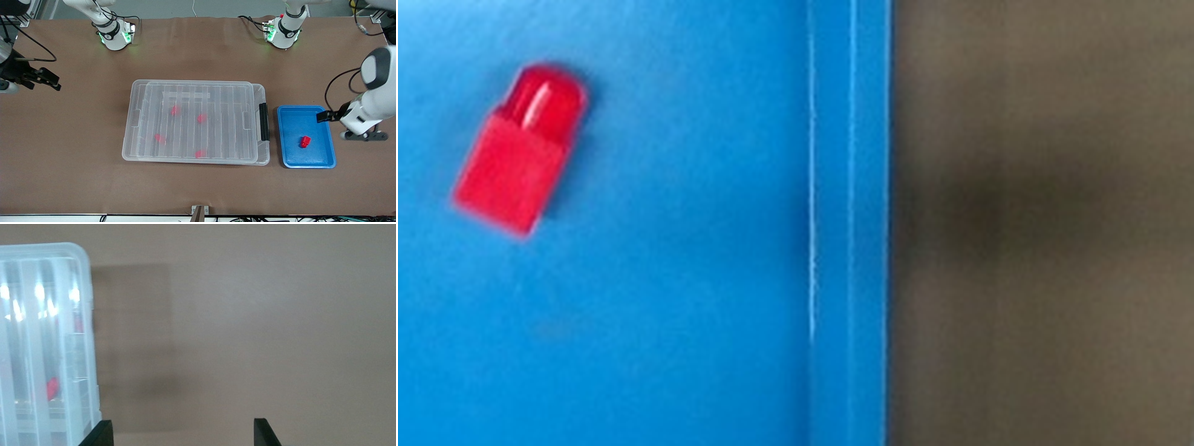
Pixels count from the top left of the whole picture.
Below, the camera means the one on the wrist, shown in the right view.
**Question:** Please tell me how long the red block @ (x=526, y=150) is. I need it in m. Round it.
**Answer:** 0.06

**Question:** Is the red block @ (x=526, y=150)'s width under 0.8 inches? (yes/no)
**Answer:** no

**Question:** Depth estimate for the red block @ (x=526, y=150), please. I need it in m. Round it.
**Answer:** 0.40

